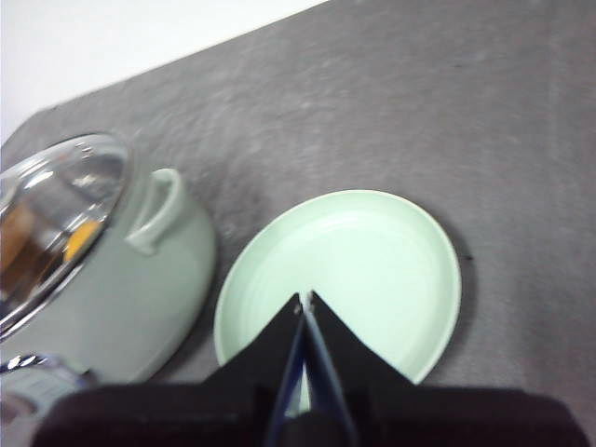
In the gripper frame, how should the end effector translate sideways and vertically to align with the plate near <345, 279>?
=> Go 34 mm to the right and 100 mm down.
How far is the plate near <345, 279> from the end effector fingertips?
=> It measures 222 mm.
